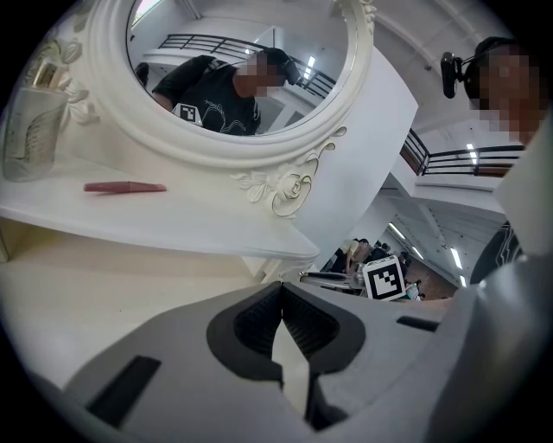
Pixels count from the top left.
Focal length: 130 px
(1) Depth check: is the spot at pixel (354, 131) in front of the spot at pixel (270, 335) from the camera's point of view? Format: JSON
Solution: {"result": false}
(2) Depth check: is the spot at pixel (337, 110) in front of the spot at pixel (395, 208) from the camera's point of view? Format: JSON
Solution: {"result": true}
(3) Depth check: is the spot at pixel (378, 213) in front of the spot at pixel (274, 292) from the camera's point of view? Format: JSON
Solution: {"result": false}
